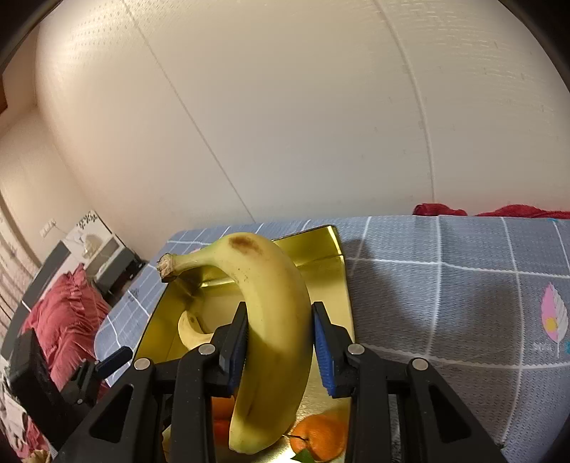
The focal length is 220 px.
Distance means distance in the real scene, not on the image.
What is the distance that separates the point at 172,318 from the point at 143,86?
53.5 cm

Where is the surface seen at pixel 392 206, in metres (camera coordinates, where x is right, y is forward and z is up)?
(0.178, 0.311, 0.067)

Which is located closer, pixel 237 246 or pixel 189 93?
pixel 237 246

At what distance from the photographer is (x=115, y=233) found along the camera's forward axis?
1.81 m

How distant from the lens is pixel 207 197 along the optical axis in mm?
540

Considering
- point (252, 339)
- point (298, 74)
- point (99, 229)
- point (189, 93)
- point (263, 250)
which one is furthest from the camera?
point (99, 229)

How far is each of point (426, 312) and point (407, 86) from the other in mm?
256

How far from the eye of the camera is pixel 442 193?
245 mm

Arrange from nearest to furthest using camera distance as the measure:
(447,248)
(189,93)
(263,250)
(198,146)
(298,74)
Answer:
(263,250), (447,248), (298,74), (189,93), (198,146)

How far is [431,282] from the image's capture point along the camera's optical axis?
7.08 inches

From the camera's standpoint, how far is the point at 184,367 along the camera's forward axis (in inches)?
2.51

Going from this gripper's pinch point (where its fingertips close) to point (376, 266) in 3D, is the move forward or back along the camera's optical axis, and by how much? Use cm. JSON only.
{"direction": "forward", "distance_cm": 10.4}

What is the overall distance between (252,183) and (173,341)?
0.33m

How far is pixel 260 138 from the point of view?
0.34 meters

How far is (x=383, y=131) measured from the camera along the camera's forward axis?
237 millimetres

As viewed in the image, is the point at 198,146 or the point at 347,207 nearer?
the point at 347,207

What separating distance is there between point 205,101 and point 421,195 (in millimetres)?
408

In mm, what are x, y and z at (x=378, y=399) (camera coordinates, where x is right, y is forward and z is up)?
(30, 50, -45)

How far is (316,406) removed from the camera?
0.479 ft

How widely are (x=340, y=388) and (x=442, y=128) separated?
11.71 inches

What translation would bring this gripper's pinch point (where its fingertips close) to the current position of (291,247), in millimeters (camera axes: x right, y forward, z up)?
(13, 142, 39)

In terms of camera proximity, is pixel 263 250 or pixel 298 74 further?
pixel 298 74

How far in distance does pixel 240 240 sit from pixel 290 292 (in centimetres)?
4.0

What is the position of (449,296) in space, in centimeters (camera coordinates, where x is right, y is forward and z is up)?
(16.1, 15.9, -4.5)

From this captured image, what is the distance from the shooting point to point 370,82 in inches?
7.73

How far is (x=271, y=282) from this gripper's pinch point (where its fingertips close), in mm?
33

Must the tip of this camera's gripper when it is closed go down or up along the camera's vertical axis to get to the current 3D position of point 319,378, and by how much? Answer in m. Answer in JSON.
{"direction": "down", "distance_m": 0.077}
